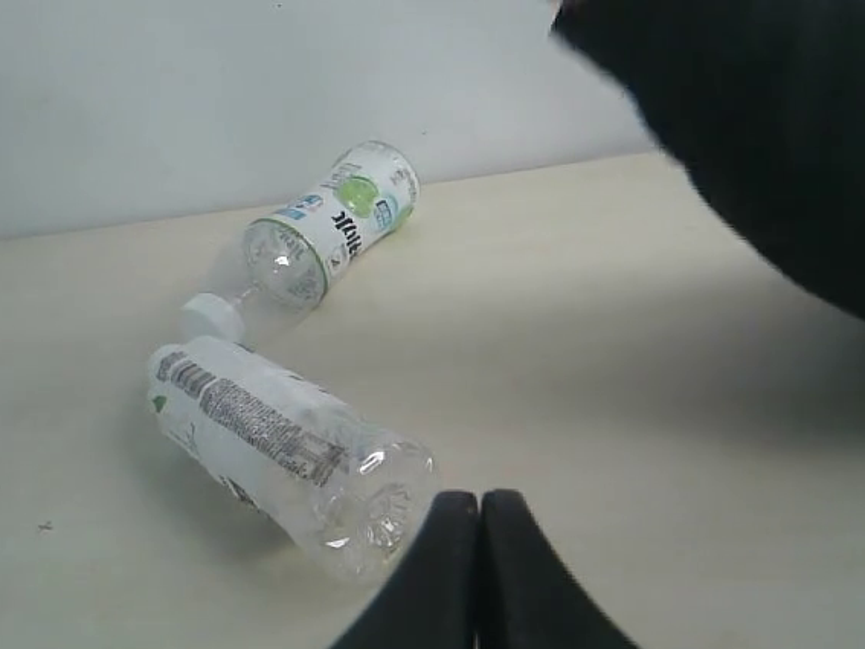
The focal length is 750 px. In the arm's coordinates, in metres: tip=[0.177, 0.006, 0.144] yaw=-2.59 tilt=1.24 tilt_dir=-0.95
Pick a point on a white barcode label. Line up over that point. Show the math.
White barcode label: at (281, 443)
Spot straight below the gripper: below the image
Error right in the image ≈ -0.103 m
Error up in the image ≈ 0.143 m
Image right, in the arm's axes = (cos(yaw), sin(yaw)) = (cos(-2.59), sin(-2.59)) = (-0.852, -0.524)
Image up, in the arm's axes = (-sin(yaw), cos(yaw)) = (0.524, -0.852)
Move = error right * image right + error up * image up = -0.103 * (-0.852, -0.524) + 0.143 * (0.524, -0.852) = (0.163, -0.068) m
Target = tip + move = (0.177, 0.006) + (0.163, -0.068) = (0.340, -0.062) m
Distance to move = sqrt(0.163^2 + (-0.068)^2) = 0.177 m
Lined up already (within 0.02 m)? 0.177 >= 0.02, so no
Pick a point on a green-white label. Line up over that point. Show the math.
Green-white label: at (333, 222)
Spot straight below the gripper: below the image
Error right in the image ≈ -0.126 m
Error up in the image ≈ 0.383 m
Image right, in the arm's axes = (cos(yaw), sin(yaw)) = (cos(-2.59), sin(-2.59)) = (-0.852, -0.524)
Image up, in the arm's axes = (-sin(yaw), cos(yaw)) = (0.524, -0.852)
Move = error right * image right + error up * image up = -0.126 * (-0.852, -0.524) + 0.383 * (0.524, -0.852) = (0.308, -0.260) m
Target = tip + move = (0.177, 0.006) + (0.308, -0.260) = (0.485, -0.254) m
Distance to move = sqrt(0.308^2 + (-0.260)^2) = 0.403 m
Lined up already (within 0.02 m)? 0.403 >= 0.02, so no
